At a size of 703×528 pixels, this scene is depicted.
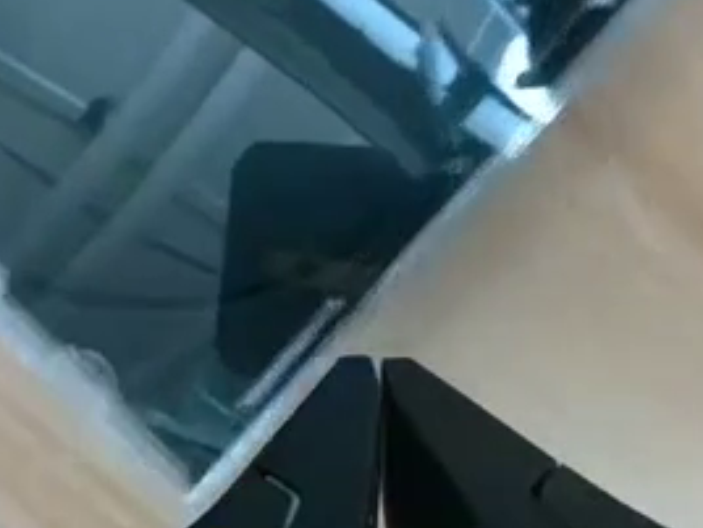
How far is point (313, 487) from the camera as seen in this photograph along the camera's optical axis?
0.07m

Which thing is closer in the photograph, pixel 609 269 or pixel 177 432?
pixel 609 269

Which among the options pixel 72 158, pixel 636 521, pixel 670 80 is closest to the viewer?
pixel 636 521

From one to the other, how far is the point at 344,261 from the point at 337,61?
1.04 inches

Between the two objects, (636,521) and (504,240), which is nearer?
(636,521)

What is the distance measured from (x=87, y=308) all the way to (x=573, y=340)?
0.07 metres

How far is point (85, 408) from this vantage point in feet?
0.44

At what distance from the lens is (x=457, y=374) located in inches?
4.63

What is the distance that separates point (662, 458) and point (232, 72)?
0.08m

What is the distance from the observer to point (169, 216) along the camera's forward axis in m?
0.12

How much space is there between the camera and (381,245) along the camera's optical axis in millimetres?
115

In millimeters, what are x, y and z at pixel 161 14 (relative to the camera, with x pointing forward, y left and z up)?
(114, 26, 34)

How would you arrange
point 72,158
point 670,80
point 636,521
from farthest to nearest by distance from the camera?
point 72,158 > point 670,80 > point 636,521

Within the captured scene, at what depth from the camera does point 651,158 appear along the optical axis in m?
0.10

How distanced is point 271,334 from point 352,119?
0.03 metres

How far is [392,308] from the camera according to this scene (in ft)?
0.38

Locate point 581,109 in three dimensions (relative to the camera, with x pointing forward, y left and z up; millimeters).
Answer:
(105, -28, 19)

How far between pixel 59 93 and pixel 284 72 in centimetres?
3.5

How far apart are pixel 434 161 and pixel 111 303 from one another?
2.11 inches

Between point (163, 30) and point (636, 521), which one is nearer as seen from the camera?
point (636, 521)

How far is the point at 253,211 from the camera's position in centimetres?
11.8

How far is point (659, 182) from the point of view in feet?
0.34

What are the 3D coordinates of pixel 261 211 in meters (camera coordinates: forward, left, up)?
(0.118, 0.013, 0.007)
